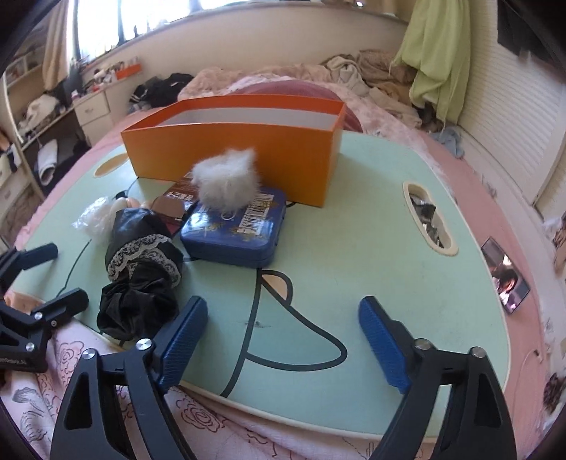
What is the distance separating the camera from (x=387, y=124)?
60.7 centimetres

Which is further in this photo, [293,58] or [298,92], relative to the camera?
[293,58]

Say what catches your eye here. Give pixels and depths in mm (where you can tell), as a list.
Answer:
- umbrella (142, 269): 95 mm
- phone (506, 280)
- pompom (226, 180): 124 mm
- blue tin (234, 230): 134 mm
- table (354, 230): 164 mm

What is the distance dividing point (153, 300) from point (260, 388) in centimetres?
6.9

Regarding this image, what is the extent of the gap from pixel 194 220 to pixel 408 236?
16.6cm

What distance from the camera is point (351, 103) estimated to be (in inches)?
25.92

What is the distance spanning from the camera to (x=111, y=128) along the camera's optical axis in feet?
2.897

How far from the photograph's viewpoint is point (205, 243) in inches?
5.09

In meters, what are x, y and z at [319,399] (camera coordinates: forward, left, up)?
(0.086, -0.018, -0.079)

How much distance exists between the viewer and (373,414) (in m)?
0.077

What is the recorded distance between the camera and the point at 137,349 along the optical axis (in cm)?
6.2

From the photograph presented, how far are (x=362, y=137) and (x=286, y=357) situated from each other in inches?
12.50

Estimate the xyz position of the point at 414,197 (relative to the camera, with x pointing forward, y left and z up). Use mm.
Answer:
(205, -144, 47)

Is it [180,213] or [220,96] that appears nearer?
[180,213]

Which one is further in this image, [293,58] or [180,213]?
[293,58]

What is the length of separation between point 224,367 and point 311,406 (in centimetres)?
4.9

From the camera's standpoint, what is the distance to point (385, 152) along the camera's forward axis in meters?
0.267

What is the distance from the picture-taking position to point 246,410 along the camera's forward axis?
0.081m
